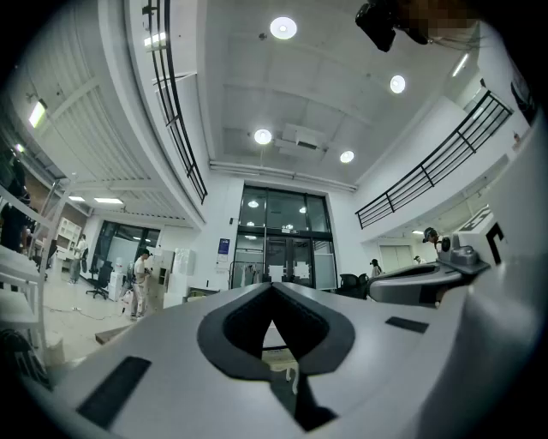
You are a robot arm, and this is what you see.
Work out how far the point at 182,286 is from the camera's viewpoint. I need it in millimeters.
about 2382 mm
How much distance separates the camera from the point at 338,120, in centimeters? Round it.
about 330 cm
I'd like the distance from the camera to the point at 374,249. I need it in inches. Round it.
about 162 in
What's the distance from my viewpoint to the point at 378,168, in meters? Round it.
about 3.64 m
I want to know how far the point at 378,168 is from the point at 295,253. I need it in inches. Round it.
about 166 in
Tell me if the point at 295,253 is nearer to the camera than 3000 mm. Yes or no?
no
